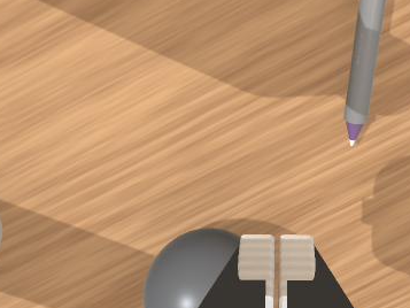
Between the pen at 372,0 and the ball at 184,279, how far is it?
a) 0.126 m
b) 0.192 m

a

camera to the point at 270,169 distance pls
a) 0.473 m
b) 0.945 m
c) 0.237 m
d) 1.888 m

c

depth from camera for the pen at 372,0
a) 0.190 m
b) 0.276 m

a

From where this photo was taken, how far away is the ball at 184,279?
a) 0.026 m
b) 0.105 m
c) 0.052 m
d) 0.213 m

d

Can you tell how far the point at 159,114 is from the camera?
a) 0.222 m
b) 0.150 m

a

